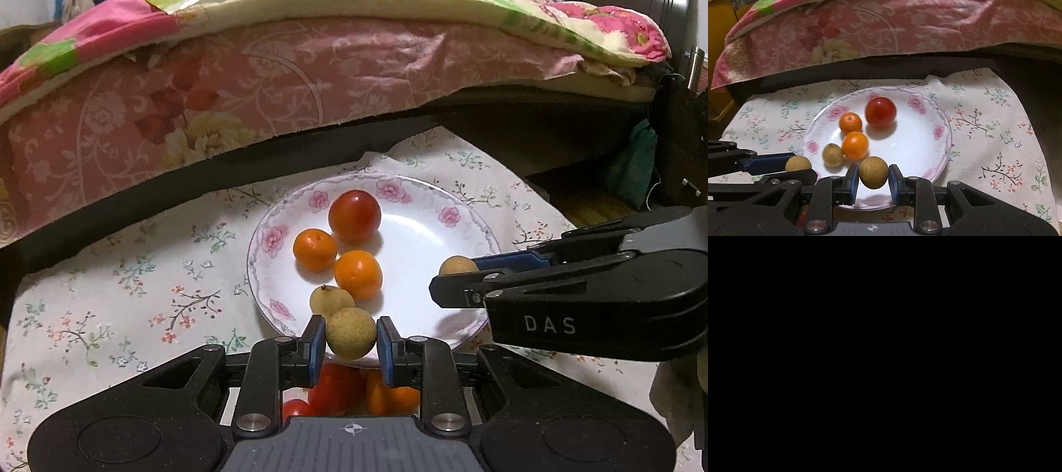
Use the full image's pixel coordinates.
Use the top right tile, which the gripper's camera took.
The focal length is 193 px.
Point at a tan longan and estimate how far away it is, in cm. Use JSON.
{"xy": [833, 155], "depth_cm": 21.8}
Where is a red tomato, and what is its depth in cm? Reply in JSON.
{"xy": [880, 111], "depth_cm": 23.8}
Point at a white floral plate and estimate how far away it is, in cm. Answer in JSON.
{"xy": [922, 141], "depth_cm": 22.7}
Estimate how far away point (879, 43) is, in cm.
29.6
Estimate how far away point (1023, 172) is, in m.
0.17
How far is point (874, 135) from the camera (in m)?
0.25
